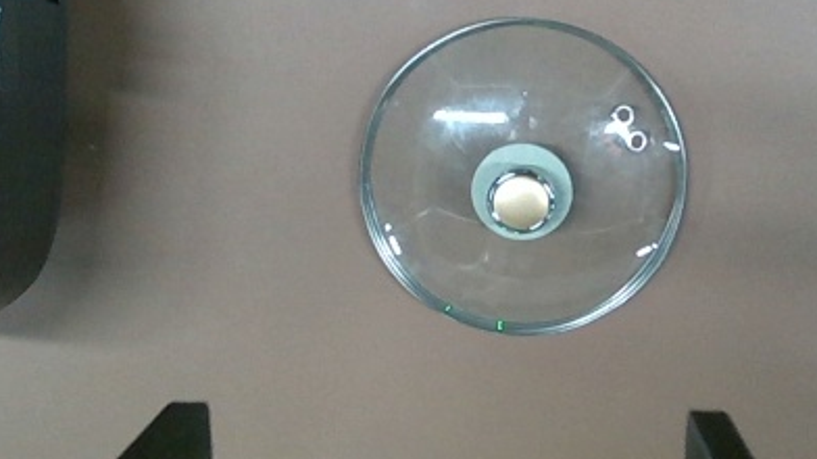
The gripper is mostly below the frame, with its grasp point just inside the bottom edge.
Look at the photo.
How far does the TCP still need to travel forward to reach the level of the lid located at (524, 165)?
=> The lid located at (524, 165): 39.9 cm.
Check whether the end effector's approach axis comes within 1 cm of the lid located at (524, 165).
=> no
